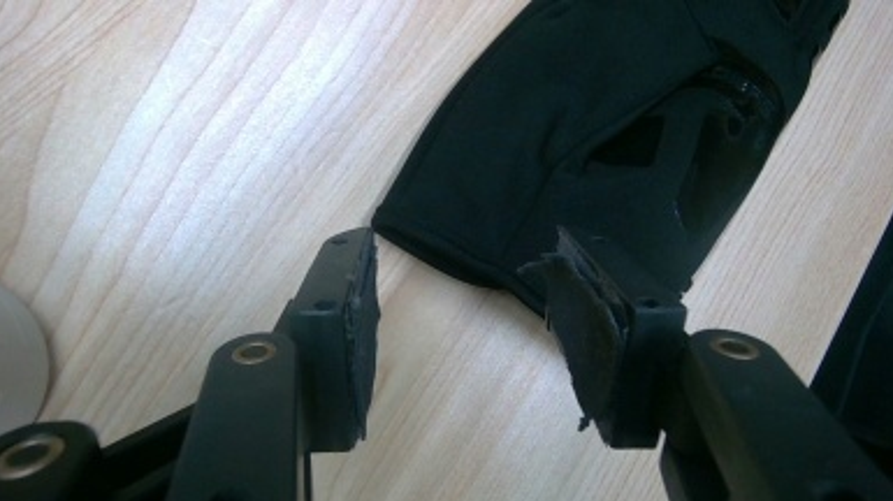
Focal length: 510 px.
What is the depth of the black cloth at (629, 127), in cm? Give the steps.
Real span ≈ 9.8 cm
Opposite edges: (493, 46), (742, 194)
Span in the image = √((742 − 493)² + (194 − 46)²) = 290 px
Depth = focal length × real span / span in the image = 510 × 9.8 / 290 = 17.2 cm
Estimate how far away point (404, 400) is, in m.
0.156
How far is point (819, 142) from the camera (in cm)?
18.9
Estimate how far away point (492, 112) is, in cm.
16.1
